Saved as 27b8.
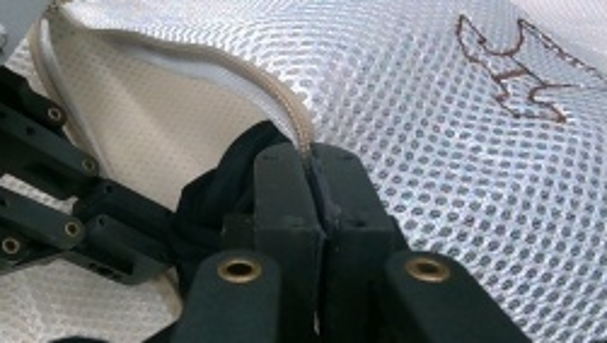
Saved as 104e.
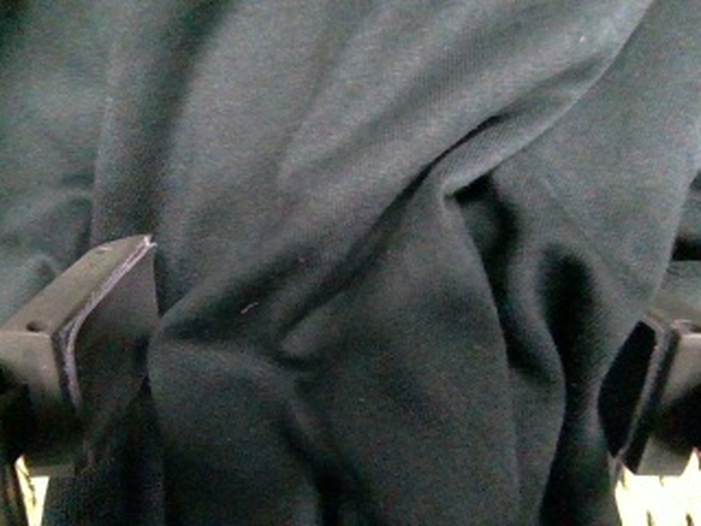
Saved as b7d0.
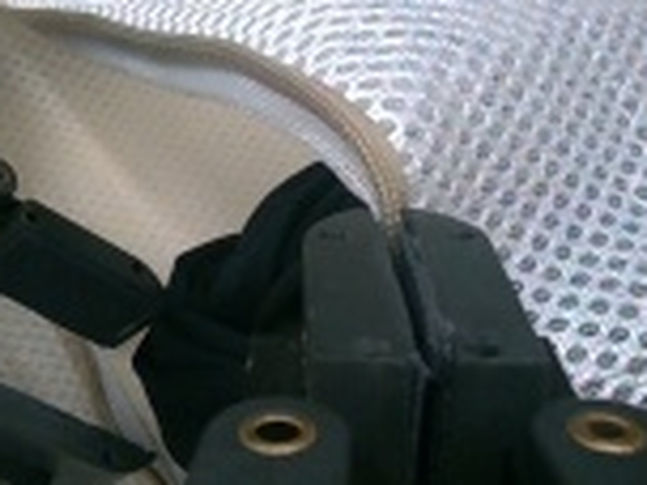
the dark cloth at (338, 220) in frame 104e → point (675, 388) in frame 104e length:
2.3 in
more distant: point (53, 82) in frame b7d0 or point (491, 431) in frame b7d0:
point (53, 82) in frame b7d0
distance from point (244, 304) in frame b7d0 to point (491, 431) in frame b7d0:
4.4 in
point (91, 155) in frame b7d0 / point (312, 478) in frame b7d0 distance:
8.2 in
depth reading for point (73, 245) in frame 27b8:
6.5 in
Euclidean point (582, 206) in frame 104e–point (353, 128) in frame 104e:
1.7 in
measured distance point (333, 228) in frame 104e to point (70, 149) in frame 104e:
2.2 in
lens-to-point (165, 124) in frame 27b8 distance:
10.0 in
